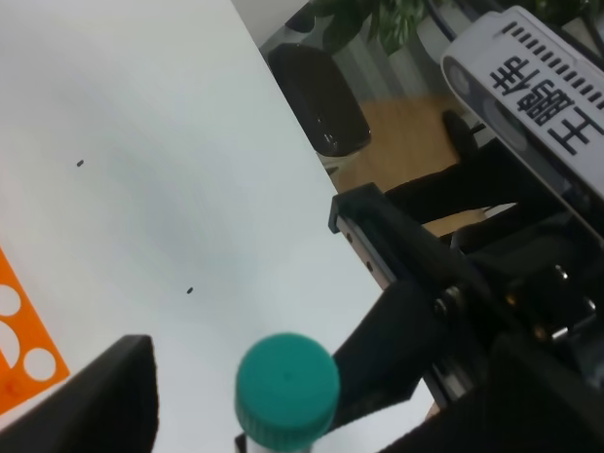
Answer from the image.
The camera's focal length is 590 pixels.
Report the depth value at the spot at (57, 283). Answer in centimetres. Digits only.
38.9
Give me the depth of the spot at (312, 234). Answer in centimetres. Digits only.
64.9
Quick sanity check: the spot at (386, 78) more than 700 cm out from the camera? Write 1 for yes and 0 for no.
0
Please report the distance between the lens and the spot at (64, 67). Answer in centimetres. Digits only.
48.3
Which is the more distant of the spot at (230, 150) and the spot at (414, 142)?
spot at (414, 142)
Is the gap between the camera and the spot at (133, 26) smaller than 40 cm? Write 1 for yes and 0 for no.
0
